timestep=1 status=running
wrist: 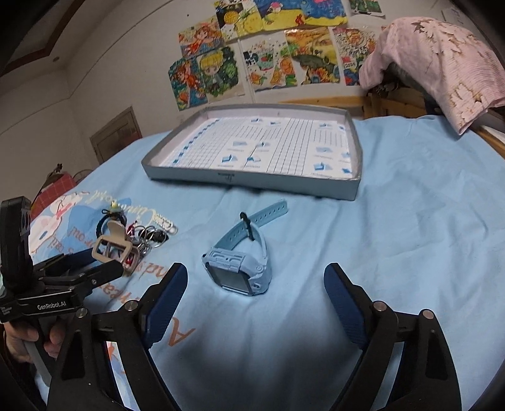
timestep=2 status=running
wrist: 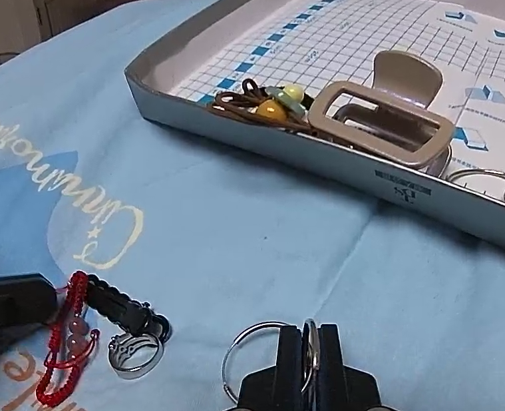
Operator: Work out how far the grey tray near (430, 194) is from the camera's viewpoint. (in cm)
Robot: approx. 14.8 centimeters
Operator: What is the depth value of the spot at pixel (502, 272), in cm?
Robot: approx. 13.8 centimeters
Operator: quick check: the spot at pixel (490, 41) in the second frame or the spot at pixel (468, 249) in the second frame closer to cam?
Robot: the spot at pixel (468, 249) in the second frame
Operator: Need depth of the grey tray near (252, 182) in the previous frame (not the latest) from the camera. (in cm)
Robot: approx. 23.5 centimeters
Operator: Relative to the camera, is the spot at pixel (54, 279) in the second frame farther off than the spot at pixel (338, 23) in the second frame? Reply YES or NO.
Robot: NO
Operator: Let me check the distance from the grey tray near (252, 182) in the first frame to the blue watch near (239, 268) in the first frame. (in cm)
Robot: approx. 13.1 centimeters
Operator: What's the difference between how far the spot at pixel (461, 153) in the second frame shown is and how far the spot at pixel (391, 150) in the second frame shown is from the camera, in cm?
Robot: approx. 2.8 centimeters
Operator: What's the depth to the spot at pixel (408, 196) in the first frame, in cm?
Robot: approx. 15.6 centimeters
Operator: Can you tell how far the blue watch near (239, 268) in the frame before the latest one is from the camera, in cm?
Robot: approx. 12.8 centimeters
